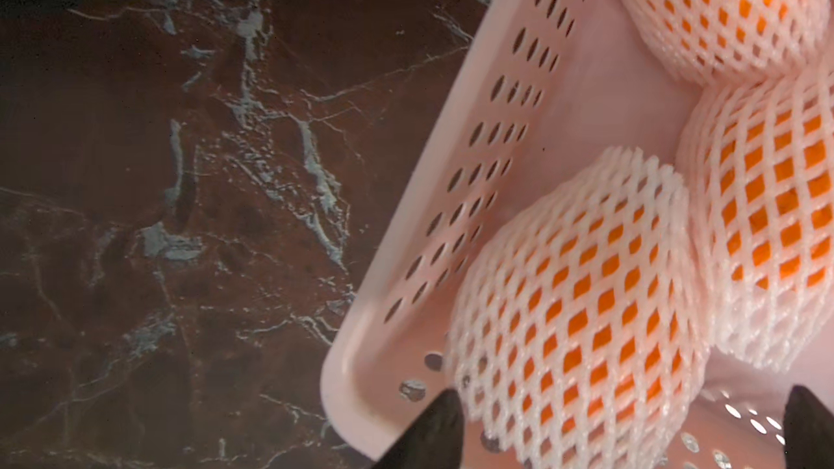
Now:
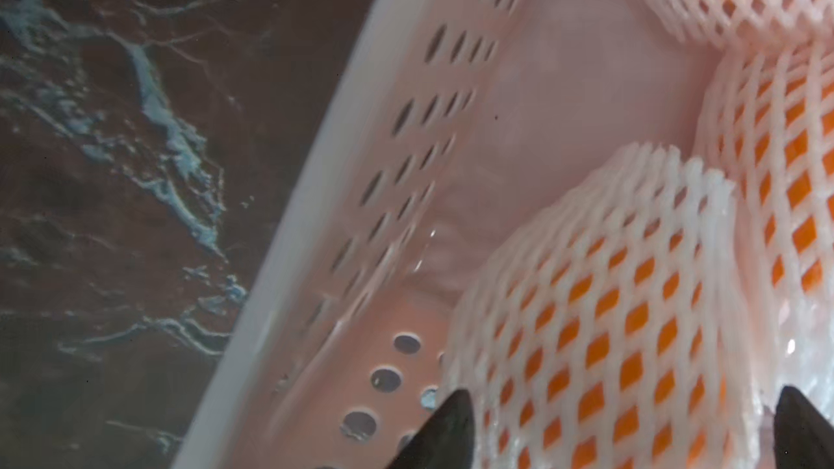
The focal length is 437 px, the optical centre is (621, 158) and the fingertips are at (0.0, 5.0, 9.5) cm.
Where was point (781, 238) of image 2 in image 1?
[739, 219]
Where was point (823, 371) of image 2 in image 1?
[764, 326]
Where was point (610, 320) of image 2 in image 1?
[591, 266]
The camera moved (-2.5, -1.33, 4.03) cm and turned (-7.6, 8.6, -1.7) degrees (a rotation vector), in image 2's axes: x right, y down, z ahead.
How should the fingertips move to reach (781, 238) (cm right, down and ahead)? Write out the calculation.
In image 1: (739, 219)
Lens distortion: small
Without the rotation = (739, 219) rotated by (7.6, -8.6, 1.7) degrees = (669, 162)
Disparity in x = 669 - 781 = -112 px
Pixels from centre = 669 - 621 = 48 px
Depth = (focal length · move right - pixels from centre · move ahead) / disparity = (437 · (-2.5) - 48 · 4.03) / (-112) = (-1092.5 - 193.44) / (-112) = -1285.94 / (-112) = 11.5 cm
Right of the camera ≈ 4.2 cm
Down from the camera ≈ 1.9 cm
Offset = (right, down, depth) - fingertips = (4.2, 1.9, 11.5) - (0.0, 5.0, 9.5) = (4.2, -3.1, 2.0) cm
If I closed now, would that point be between the fingertips? no
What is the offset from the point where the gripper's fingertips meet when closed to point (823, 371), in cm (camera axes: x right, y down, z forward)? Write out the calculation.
In image 1: (764, 326)
Lens distortion: small
Without the rotation = (764, 326) rotated by (7.6, -8.6, 1.7) degrees = (686, 261)
Disparity in x = 686 - 823 = -137 px
Pixels from centre = 686 - 621 = 65 px
Depth = (focal length · move right - pixels from centre · move ahead) / disparity = (437 · (-2.5) - 65 · 4.03) / (-137) = (-1092.5 - 261.95) / (-137) = -1354.45 / (-137) = 9.9 cm
Right of the camera ≈ 4.6 cm
Down from the camera ≈ 4.5 cm
Offset = (right, down, depth) - fingertips = (4.6, 4.5, 9.9) - (0.0, 5.0, 9.5) = (4.6, -0.5, 0.4) cm
If I closed now, would that point be between the fingertips? maybe
